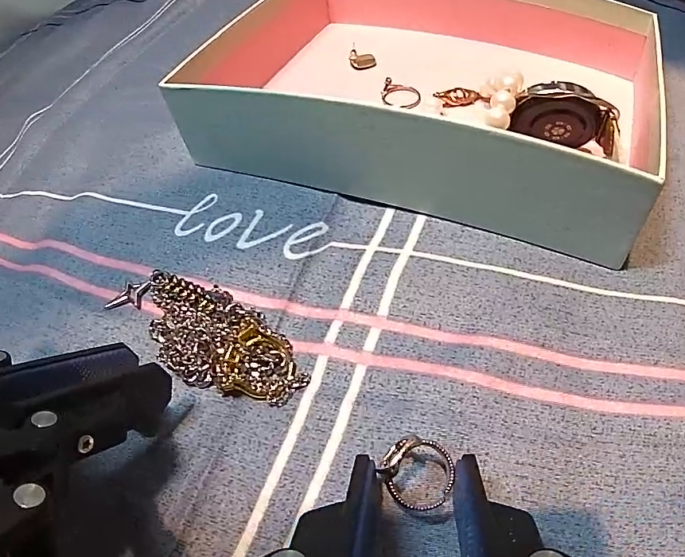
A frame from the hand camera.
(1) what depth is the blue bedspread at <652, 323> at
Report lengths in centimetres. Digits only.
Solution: 14.1
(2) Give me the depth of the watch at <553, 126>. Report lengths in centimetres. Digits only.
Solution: 18.1
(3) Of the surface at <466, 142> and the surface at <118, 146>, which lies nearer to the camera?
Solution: surface at <466, 142>
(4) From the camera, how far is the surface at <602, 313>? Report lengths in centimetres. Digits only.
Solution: 14.9
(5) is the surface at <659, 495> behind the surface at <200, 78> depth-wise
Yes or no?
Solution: No
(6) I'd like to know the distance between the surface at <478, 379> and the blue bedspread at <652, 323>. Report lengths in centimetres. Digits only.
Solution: 6.5
